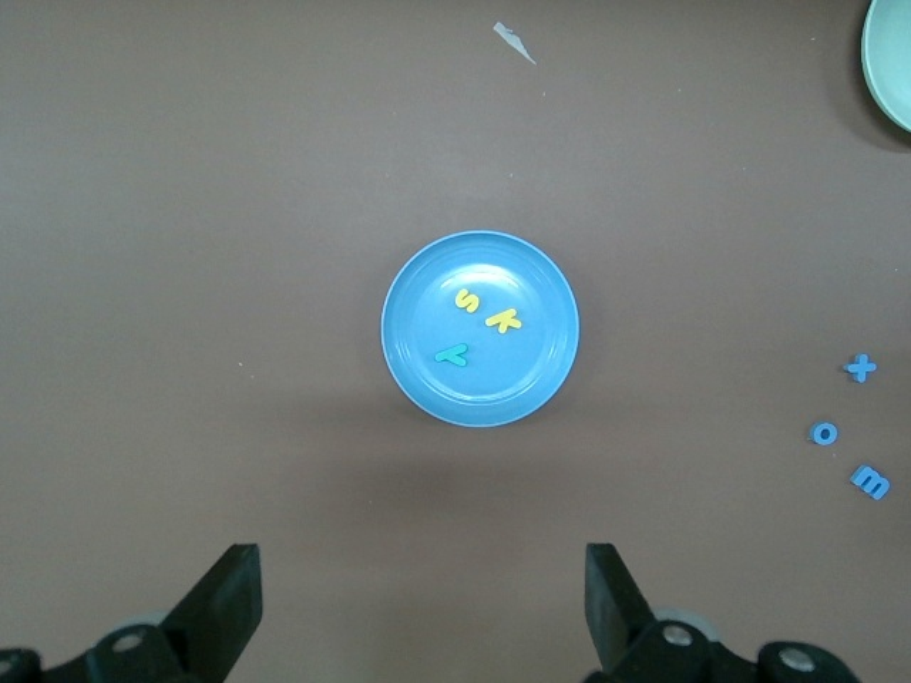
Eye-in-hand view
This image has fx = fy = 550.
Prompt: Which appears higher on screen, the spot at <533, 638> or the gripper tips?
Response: In the picture, the gripper tips appear higher than the spot at <533, 638>.

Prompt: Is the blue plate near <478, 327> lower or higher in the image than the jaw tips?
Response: In the image, the blue plate near <478, 327> appears higher than the jaw tips.

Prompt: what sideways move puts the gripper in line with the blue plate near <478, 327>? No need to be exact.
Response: It comes to 3cm right.

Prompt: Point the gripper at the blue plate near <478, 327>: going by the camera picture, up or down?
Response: Needs to go up.

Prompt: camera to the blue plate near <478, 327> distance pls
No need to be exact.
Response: The blue plate near <478, 327> sits about 57cm away.

